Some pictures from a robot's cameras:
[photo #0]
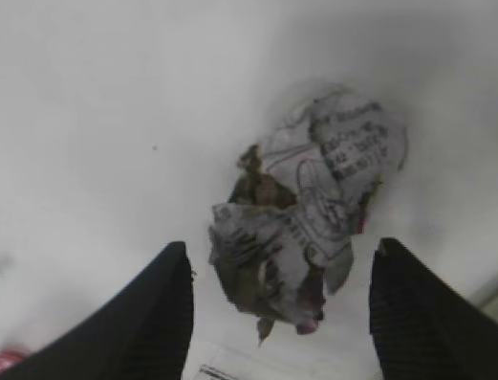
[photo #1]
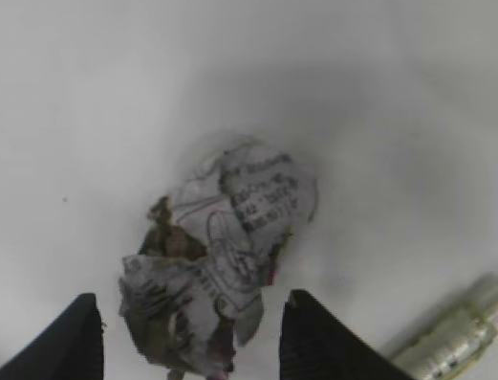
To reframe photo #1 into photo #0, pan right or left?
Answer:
left
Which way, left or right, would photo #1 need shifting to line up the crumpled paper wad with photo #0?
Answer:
right
